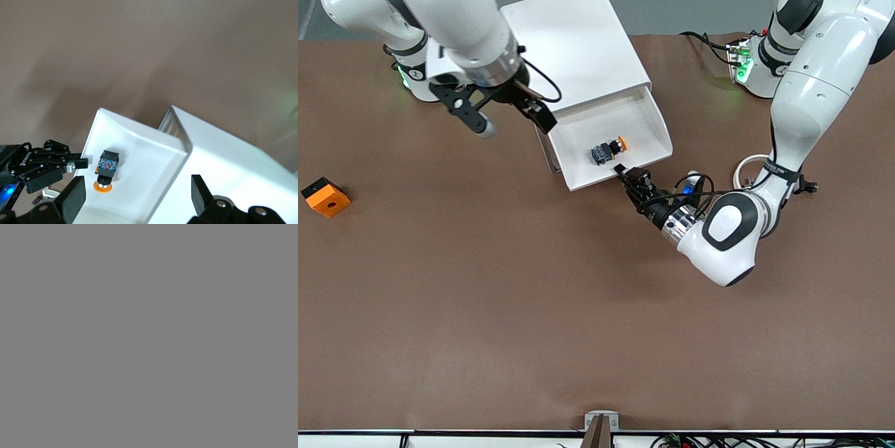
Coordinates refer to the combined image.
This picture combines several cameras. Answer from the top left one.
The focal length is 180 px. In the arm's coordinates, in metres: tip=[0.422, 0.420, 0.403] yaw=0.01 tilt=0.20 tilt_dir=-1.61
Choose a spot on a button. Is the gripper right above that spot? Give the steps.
Button: pixel (106, 168)
Spot straight below the gripper: (146, 90)
Offset right in the image ≈ -0.072 m
Offset up in the image ≈ -0.095 m
Image right, in the arm's axes = (cos(yaw), sin(yaw)) = (cos(0.01), sin(0.01)) = (1.000, 0.010)
Image up, in the arm's axes = (-sin(yaw), cos(yaw)) = (-0.010, 1.000)
Move = offset right · image right + offset up · image up = -0.072 · (1.000, 0.010) + (-0.095) · (-0.010, 1.000) = (-0.071, -0.096) m
Goal = tip + move = (0.422, 0.420) + (-0.071, -0.096) = (0.351, 0.324) m
Distance to move = √((-0.071)² + (-0.096)²) = 0.119 m
Lined up (within 0.02 m)? 0.119 ≥ 0.02, so no
